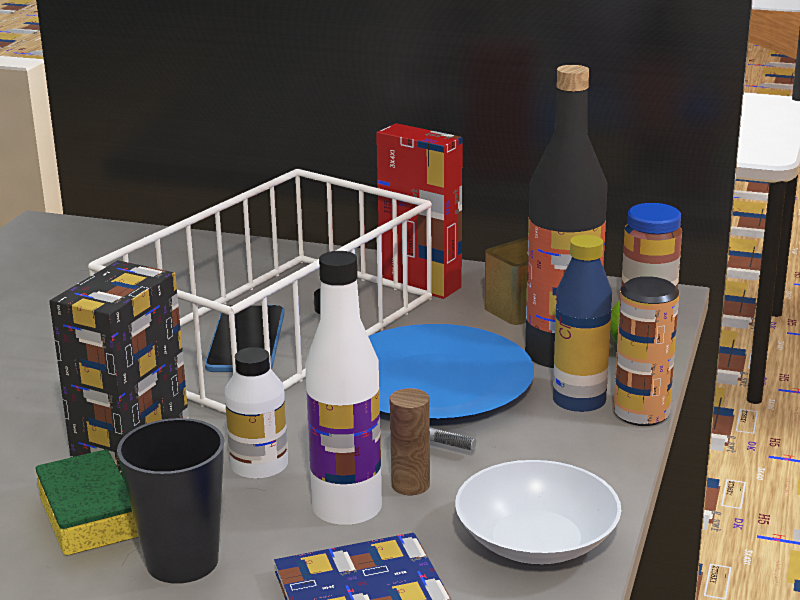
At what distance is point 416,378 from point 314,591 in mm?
363

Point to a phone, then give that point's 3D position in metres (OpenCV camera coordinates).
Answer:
[244,335], at (-0.164, 0.038, 1.472)

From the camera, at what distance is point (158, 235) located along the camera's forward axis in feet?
4.734

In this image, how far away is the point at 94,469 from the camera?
119.2 cm

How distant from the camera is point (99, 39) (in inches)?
71.22

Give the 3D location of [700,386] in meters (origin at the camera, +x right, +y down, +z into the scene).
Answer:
(0.378, 0.109, 1.753)

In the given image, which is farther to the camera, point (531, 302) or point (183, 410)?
point (531, 302)

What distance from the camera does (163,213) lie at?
1.891 meters

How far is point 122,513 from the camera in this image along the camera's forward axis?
1.139m

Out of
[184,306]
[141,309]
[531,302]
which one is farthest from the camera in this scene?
[184,306]

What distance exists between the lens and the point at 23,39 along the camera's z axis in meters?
4.973

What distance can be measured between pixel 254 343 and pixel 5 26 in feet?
13.304

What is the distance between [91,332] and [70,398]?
0.260 feet

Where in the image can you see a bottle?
[343, 401]

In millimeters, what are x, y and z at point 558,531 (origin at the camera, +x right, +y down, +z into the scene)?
(131, 191, 1149)

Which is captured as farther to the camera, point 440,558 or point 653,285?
point 653,285

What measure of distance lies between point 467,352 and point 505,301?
3.85 inches

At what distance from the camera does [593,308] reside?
1.287 m

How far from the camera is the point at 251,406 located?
47.41 inches
